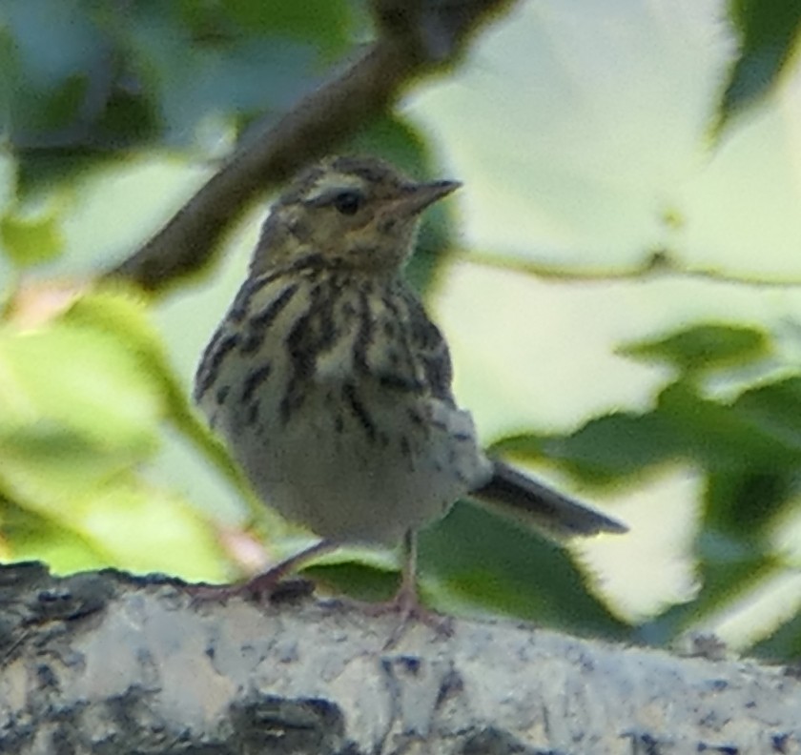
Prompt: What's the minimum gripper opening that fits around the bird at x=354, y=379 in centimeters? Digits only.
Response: 4

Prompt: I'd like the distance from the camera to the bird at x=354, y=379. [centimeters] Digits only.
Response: 48

